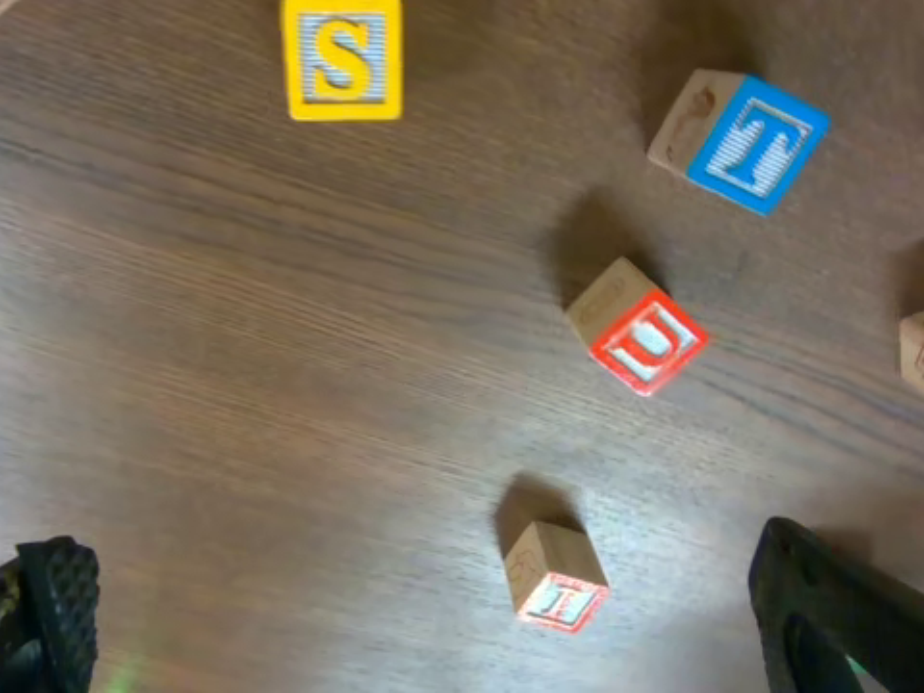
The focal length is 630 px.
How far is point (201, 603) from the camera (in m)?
0.298
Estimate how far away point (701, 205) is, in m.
0.214
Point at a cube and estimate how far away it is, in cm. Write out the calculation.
Location: (740, 135)
Edge pixels: (676, 104), (801, 170)
Size in pixels = √((801 - 676)² + (170 - 104)²) = 141 px
True size ≈ 4.1 cm
Distance = focal length × true size / size in pixels = 630 × 4.1 / 141 = 18.3 cm
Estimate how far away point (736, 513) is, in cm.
27.9
